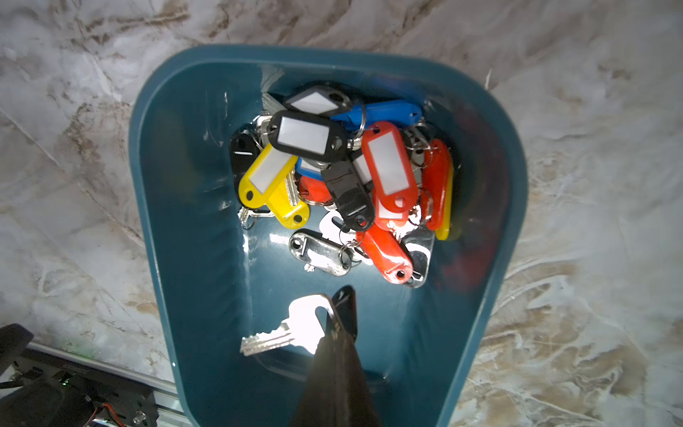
[request] Actual length of the key @ column 344, row 177, please. (in centimetres) Number only.
[reply] 4
[request] Find the real distance, not the image one, between the storage box @ column 177, row 222 and the key @ column 344, row 177. (in centimetres) Number only.
[reply] 10
[request] The key @ column 344, row 177 width in centimetres? Number only.
[reply] 2
[request] What depth does the camera see the key @ column 344, row 177 at in centimetres? Number only.
[reply] 14
